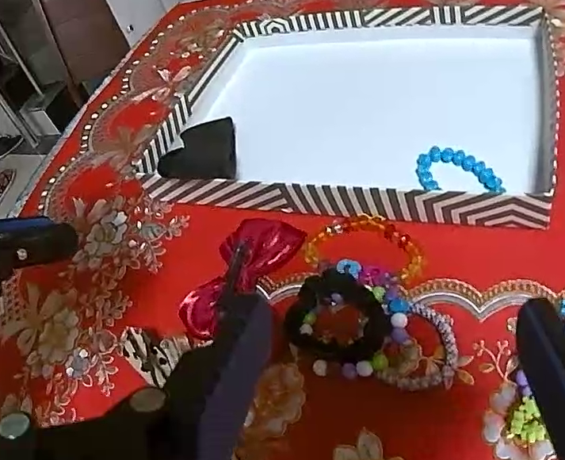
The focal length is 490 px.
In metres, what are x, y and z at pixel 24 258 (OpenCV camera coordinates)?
(-0.124, 0.016, 0.209)

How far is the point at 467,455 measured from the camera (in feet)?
0.72

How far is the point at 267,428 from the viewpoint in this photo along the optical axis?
0.888ft

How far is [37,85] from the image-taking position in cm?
222.7

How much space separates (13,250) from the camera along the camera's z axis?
200 mm

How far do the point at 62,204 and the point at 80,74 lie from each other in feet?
3.01

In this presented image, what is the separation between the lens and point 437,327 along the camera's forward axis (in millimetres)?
268

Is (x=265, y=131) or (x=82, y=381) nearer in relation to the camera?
(x=82, y=381)

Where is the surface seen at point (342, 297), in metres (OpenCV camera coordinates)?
(0.036, 0.041, 0.297)

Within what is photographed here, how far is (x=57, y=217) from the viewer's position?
472mm

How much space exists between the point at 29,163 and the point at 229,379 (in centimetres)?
248.7

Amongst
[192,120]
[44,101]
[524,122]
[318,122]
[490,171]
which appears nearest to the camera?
[490,171]

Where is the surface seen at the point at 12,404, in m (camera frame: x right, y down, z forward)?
(-0.236, 0.149, 0.348)

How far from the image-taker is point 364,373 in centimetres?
25.9

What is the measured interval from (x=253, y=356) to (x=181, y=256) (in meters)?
0.27

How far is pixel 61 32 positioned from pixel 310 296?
1.21 meters

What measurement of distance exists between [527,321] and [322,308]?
207mm

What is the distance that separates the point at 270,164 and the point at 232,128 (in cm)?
5.5

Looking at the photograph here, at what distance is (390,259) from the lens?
309 mm

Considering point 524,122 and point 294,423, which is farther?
point 524,122

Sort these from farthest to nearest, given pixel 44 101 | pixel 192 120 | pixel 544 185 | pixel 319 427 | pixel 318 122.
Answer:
pixel 44 101
pixel 192 120
pixel 318 122
pixel 544 185
pixel 319 427

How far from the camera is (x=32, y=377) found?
0.36m

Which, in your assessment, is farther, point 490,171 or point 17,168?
point 17,168
